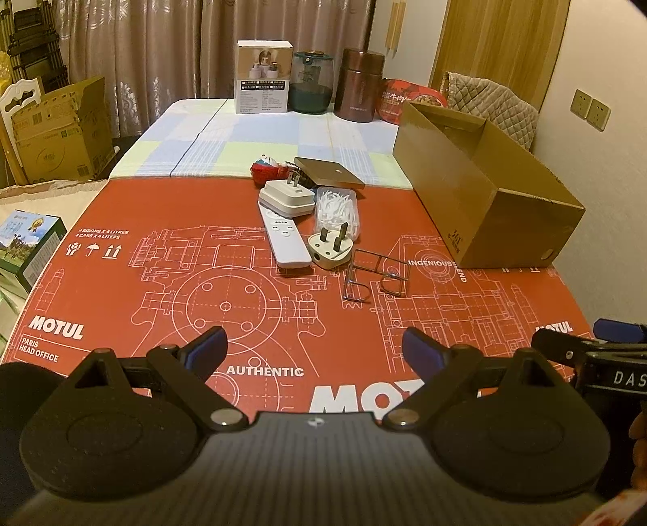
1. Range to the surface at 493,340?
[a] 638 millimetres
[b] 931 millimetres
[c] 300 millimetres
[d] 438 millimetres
c
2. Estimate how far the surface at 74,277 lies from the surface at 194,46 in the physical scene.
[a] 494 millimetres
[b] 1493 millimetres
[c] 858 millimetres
b
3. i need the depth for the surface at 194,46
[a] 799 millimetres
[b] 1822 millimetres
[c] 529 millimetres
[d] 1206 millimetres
d
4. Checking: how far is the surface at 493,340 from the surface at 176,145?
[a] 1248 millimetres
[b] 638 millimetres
b
